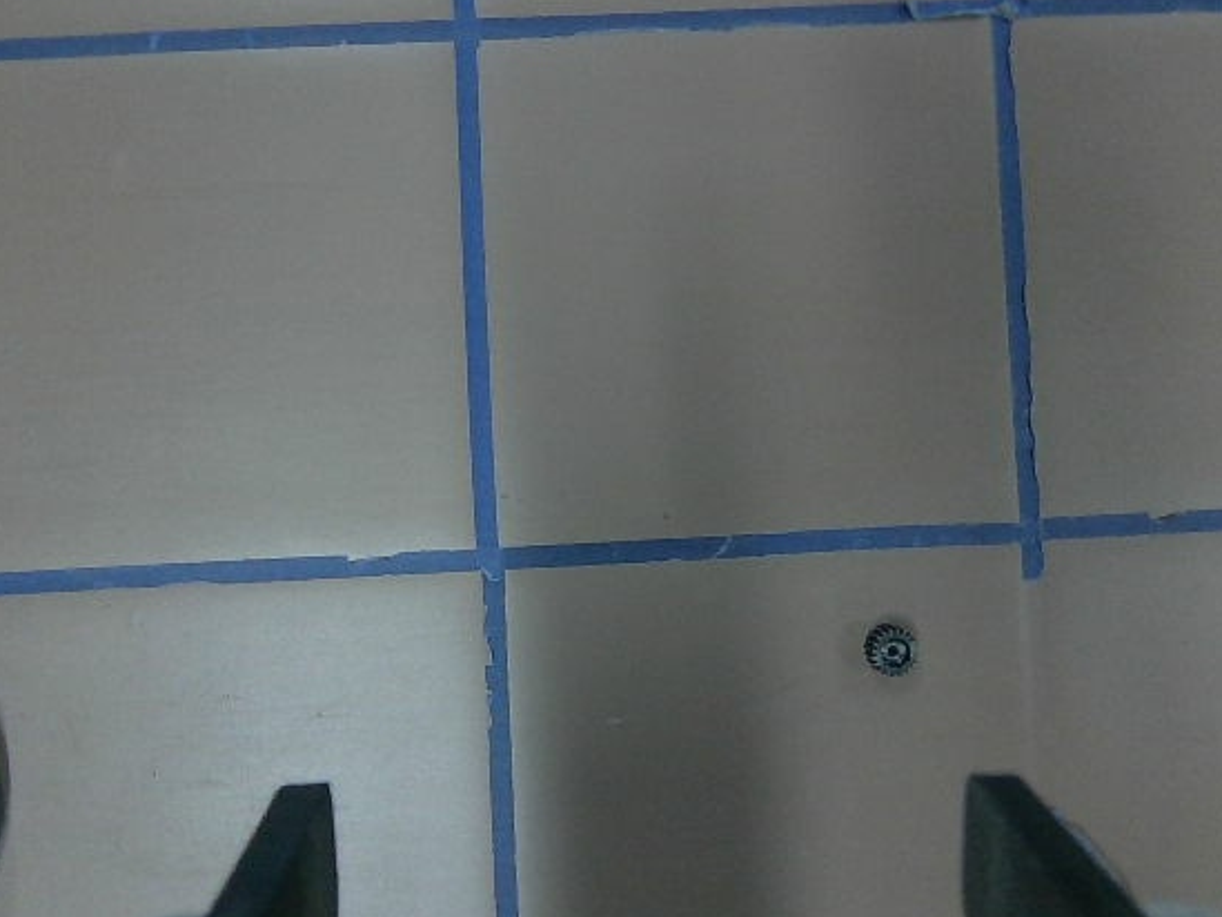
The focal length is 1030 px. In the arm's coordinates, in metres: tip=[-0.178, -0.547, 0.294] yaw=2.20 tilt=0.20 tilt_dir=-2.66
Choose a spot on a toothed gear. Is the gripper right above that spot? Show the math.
Toothed gear: at (891, 648)
Spot straight below the gripper: (579, 617)
Offset right in the picture ≈ 0.139 m
Offset up in the picture ≈ -0.017 m
Picture right, in the arm's axes = (cos(yaw), sin(yaw)) = (cos(2.20), sin(2.20)) = (-0.589, 0.808)
Picture up, in the arm's axes = (-sin(yaw), cos(yaw)) = (-0.808, -0.589)
Move = offset right × picture right + offset up × picture up = 0.139 × (-0.589, 0.808) + (-0.017) × (-0.808, -0.589) = (-0.068, 0.122) m
Target = tip + move = (-0.178, -0.547) + (-0.068, 0.122) = (-0.246, -0.425) m
Distance to move = √((-0.068)² + 0.122²) = 0.140 m
Lined up (within 0.02 m)? 0.140 ≥ 0.02, so no
